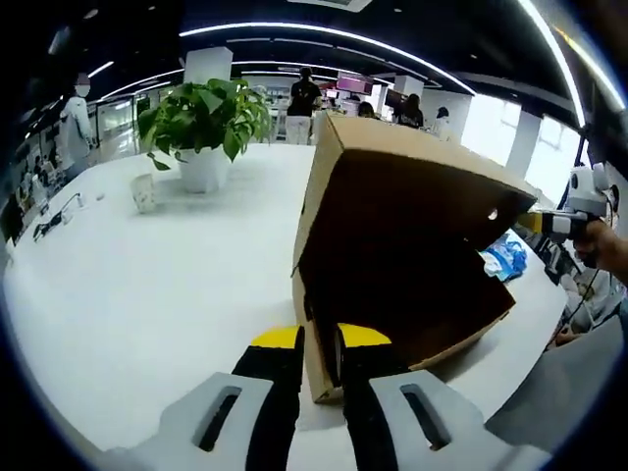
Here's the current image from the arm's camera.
the potted plant at (x=203, y=123) z-depth	0.34m
pixel (x=176, y=262) z-depth	0.29m
the brown cardboard shoe box at (x=412, y=294) z-depth	0.29m
the small cup at (x=144, y=192) z-depth	0.36m
pixel (x=287, y=101) z-depth	2.49m
pixel (x=433, y=90) z-depth	4.73m
depth of pixel (x=459, y=93)	3.94m
distance from camera to pixel (x=195, y=268)	0.29m
